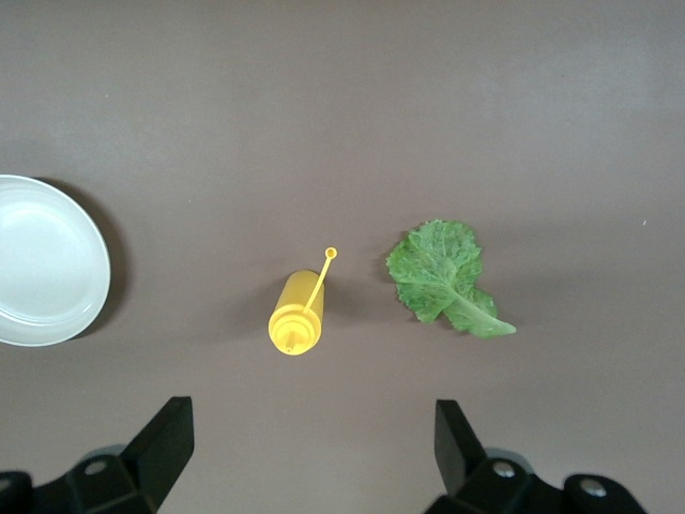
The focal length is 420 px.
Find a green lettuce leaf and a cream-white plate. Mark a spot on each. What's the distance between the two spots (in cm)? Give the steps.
Green lettuce leaf: at (436, 265), depth ≈ 48.8 cm
Cream-white plate: at (56, 273), depth ≈ 48.8 cm
Offset in the image plane ≈ 45.1 cm
Depth offset = 48.8 − 48.8 = 0.0 cm
Total distance = √(offset in the image plane² + depth offset²) = √(45.1² + 0.0²) = 45.1 cm
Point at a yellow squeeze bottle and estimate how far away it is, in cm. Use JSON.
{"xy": [298, 315], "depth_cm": 36.4}
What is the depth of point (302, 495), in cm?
57.0
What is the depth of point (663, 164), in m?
0.493
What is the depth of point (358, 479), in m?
0.568
